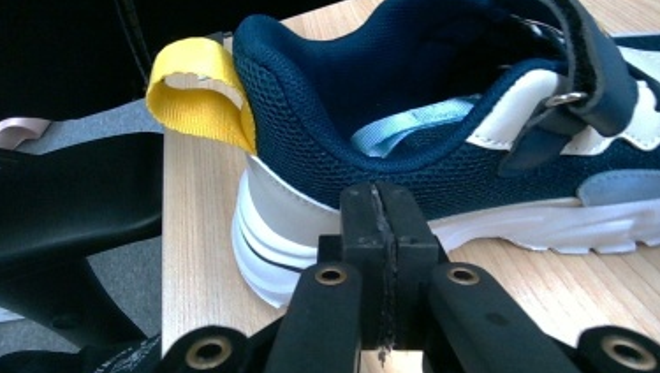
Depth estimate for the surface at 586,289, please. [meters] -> Around 0.145 meters.
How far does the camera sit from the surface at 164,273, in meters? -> Around 0.189 meters.
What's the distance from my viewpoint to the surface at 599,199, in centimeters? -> Around 13.4 centimeters.
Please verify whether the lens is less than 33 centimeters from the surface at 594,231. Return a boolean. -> True
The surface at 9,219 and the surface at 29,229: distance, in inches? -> Around 0.8 inches.
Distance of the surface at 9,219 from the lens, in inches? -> Around 9.8 inches.
